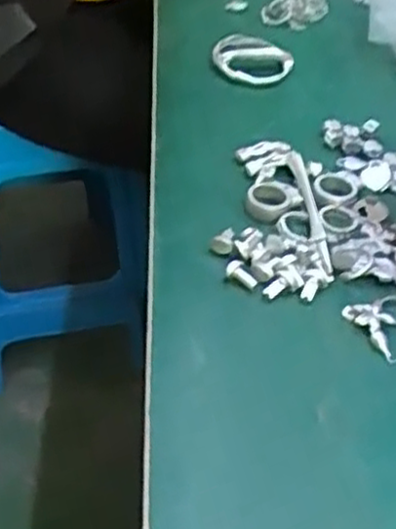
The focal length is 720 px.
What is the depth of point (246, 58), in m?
0.54
